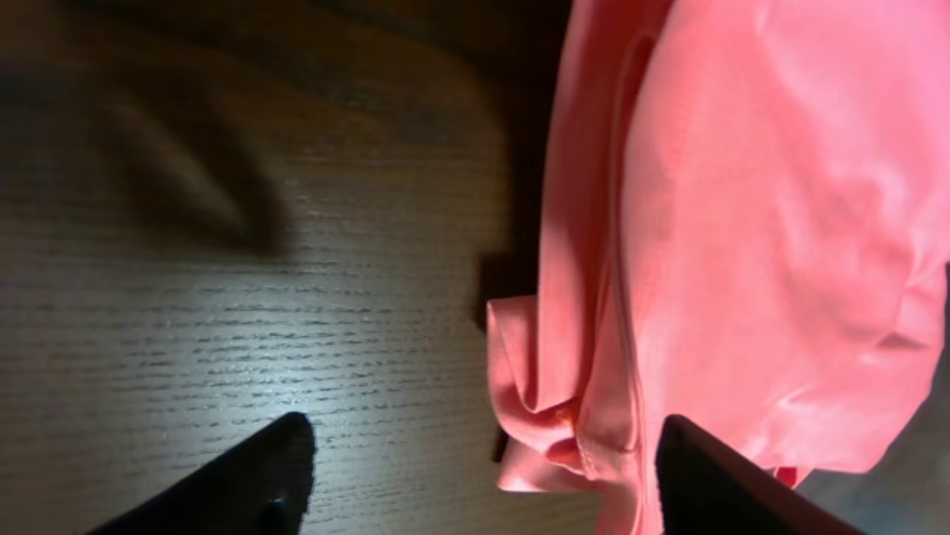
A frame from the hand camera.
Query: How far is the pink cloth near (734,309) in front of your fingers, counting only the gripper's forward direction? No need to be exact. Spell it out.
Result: four centimetres
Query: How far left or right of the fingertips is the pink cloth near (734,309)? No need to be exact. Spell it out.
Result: seven centimetres to the right
